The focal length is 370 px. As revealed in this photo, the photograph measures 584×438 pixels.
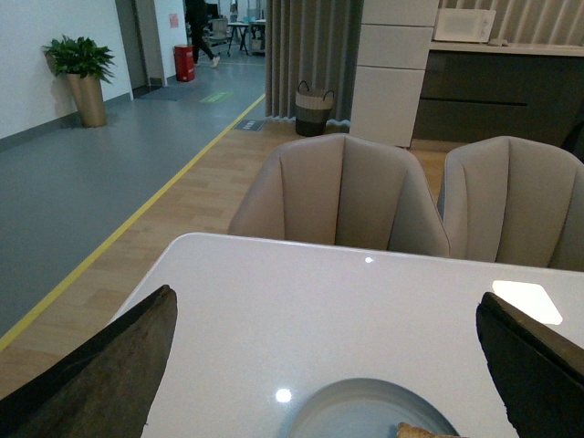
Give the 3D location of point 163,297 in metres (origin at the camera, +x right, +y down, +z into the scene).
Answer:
(-0.032, 0.018, 0.091)

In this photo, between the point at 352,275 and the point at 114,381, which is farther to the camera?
the point at 352,275

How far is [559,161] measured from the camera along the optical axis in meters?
0.797

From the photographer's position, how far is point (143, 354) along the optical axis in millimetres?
81

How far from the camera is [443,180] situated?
830mm

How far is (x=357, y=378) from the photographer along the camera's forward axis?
45.9 centimetres

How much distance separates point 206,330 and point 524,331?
0.542 meters

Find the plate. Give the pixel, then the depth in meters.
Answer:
(356, 411), 0.443 meters

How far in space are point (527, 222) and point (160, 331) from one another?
0.922 m

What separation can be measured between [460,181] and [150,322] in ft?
2.738

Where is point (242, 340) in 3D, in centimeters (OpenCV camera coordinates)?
(-7.5, 17.7, 55.4)

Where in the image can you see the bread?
[424, 431]

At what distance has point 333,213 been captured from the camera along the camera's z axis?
0.840 metres

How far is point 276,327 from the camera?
1.901 ft

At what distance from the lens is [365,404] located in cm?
45.0

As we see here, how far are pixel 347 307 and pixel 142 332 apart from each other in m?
0.570

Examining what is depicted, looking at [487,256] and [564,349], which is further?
[487,256]

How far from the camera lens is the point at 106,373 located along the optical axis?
0.068 metres

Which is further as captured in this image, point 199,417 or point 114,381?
point 199,417
